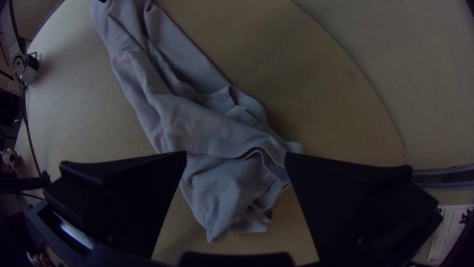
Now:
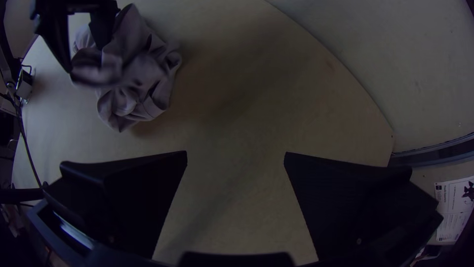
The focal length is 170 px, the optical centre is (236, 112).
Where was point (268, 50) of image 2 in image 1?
[290, 52]
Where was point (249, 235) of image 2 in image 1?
[249, 244]
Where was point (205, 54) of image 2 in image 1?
[223, 50]
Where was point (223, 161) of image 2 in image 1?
hidden
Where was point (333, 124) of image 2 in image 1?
[348, 139]
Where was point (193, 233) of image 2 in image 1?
[193, 237]
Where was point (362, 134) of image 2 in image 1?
[375, 150]
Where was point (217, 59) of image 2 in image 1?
[235, 57]
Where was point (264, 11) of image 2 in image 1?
[288, 10]
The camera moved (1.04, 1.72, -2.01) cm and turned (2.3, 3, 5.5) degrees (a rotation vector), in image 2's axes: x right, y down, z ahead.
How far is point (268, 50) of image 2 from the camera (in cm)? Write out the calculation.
Match in image 1: (290, 52)
Lens distortion: too large to triangulate
Estimated depth ≈ 31.7 cm
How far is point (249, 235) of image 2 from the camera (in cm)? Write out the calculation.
Match in image 1: (249, 244)
Lens distortion: too large to triangulate
Estimated depth ≈ 23.0 cm
